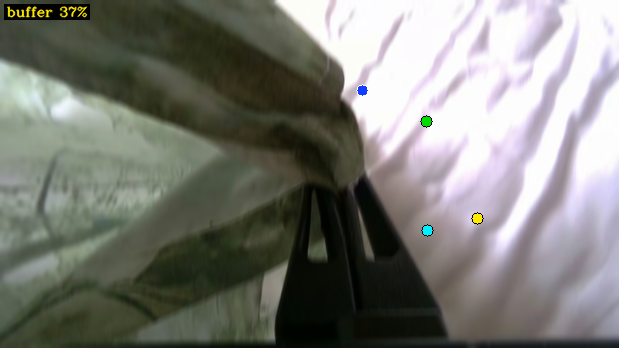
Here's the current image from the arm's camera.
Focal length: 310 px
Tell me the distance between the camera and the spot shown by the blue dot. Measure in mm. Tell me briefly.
330 mm or so.
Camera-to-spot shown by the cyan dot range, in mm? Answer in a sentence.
Its depth is about 282 mm.
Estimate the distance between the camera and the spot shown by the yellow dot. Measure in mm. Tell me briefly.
Roughly 267 mm from the viewpoint.
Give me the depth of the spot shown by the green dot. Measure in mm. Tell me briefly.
Depth: 296 mm.
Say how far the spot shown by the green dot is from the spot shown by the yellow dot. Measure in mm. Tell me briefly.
Looks like 100 mm.
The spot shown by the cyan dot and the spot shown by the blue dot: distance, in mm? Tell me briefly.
157 mm
